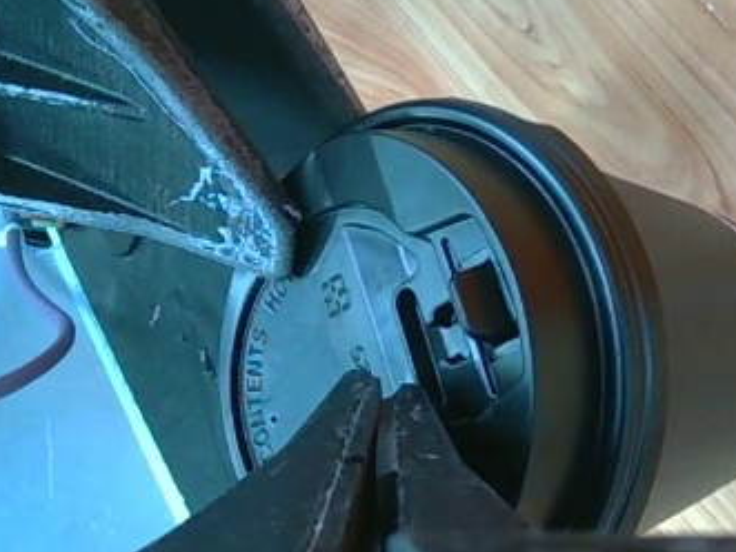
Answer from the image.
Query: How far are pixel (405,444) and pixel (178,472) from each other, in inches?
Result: 11.8 in.
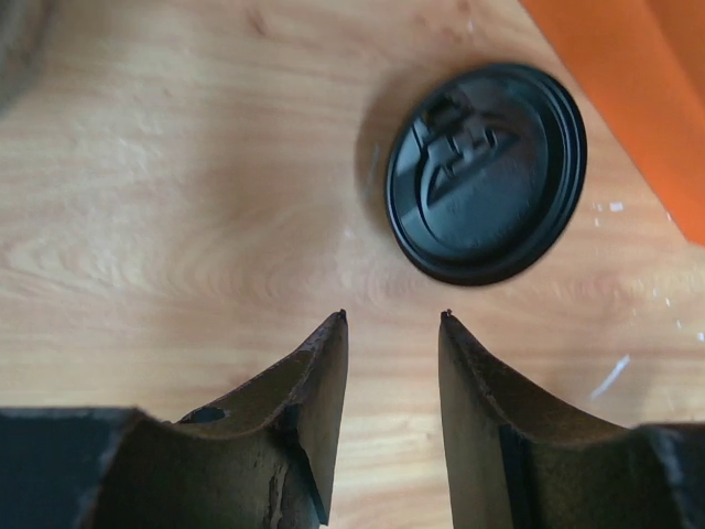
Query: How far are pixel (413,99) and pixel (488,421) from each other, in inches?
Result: 5.8 in.
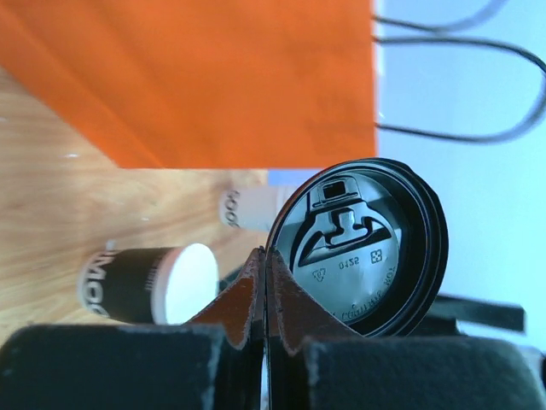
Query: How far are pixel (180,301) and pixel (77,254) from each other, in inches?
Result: 4.5 in.
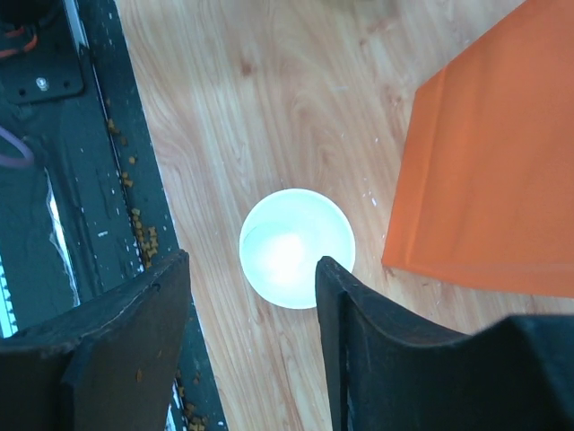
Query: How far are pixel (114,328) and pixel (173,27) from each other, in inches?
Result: 15.7 in.
